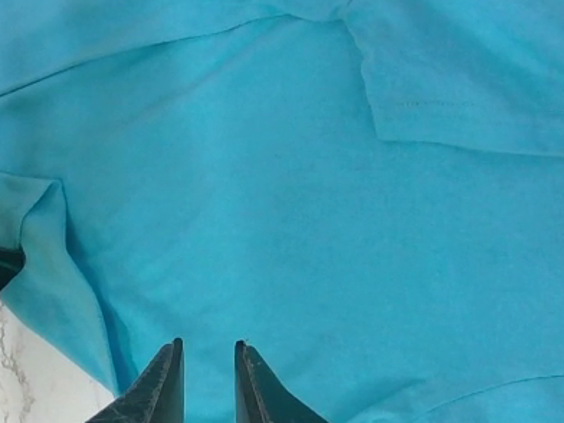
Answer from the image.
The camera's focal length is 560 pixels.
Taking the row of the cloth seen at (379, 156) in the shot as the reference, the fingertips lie below it.
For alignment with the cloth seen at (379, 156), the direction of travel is right.
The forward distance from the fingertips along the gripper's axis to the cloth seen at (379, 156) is 14.3 cm.
